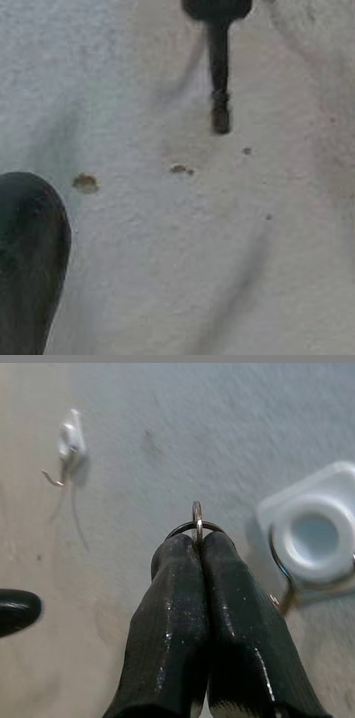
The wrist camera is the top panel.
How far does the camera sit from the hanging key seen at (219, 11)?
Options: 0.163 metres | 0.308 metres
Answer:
0.163 metres
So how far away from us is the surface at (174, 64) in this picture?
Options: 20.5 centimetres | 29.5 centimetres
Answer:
20.5 centimetres
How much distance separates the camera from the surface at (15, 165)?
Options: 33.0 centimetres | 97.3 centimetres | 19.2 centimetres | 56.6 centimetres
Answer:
19.2 centimetres
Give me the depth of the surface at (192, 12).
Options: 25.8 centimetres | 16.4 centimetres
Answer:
16.4 centimetres
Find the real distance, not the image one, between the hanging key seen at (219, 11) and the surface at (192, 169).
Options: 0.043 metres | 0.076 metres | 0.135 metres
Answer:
0.076 metres
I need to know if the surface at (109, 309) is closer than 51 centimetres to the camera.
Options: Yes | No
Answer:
Yes
